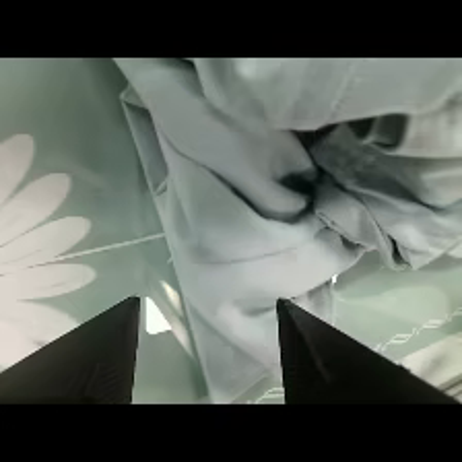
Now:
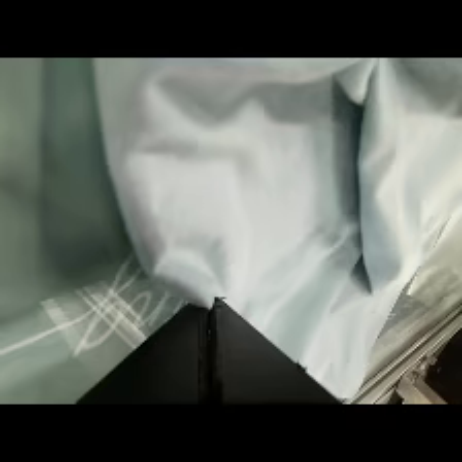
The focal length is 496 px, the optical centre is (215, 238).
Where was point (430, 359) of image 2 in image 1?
out of view
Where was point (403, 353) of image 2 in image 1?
out of view
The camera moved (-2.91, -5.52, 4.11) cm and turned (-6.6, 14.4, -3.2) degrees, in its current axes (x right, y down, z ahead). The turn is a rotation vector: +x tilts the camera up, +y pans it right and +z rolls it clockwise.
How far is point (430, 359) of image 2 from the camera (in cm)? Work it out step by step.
Same point in image 1: out of view, so can't triangulate
Estimated depth ≈ 51.1 cm
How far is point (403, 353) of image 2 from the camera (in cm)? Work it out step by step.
Same point in image 1: out of view, so can't triangulate
Estimated depth ≈ 47.6 cm
